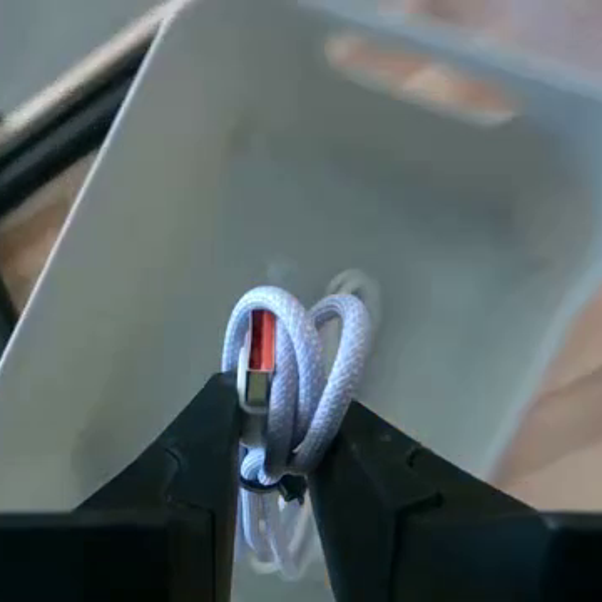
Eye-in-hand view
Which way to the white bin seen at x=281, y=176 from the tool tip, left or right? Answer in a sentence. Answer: To bring the tool in line with the white bin seen at x=281, y=176, nudge it right.
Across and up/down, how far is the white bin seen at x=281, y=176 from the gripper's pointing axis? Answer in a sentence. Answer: The sideways and vertical offset from the gripper's axis to the white bin seen at x=281, y=176 is 0.016m right and 0.027m up.
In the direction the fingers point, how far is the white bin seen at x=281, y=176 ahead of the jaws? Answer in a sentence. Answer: Depth-wise, along the approach, the white bin seen at x=281, y=176 lies in front of the fingers by 0.149m.
